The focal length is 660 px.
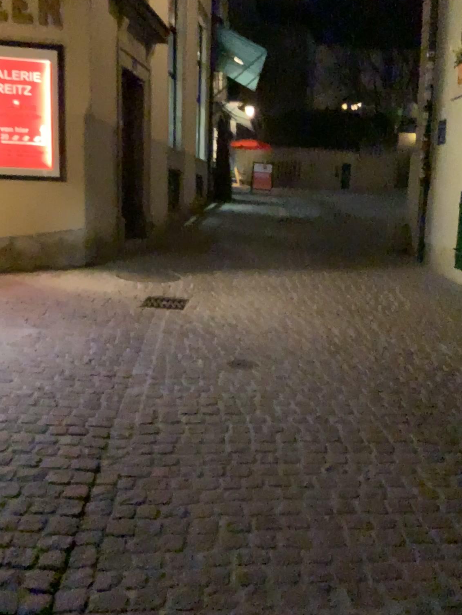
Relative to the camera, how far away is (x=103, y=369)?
387cm

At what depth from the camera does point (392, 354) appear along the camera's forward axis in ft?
14.2

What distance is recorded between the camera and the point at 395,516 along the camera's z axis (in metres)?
2.38

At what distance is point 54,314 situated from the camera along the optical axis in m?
4.97

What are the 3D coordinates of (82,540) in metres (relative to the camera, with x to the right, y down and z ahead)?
(-0.49, 0.78, 2.21)

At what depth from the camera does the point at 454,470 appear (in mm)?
2738

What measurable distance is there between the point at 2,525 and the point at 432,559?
1437 millimetres

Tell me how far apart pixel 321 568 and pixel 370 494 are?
53cm

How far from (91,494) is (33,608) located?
2.09 ft

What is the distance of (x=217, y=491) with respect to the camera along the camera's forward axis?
255 cm

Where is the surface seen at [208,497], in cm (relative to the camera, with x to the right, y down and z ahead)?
(-9, 72, 251)

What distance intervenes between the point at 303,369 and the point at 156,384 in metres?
0.91

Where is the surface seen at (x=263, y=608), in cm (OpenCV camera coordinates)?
(9, 86, 190)

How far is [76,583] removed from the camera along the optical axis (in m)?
1.99

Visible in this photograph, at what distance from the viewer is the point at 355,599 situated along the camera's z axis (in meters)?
1.94

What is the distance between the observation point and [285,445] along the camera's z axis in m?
2.96
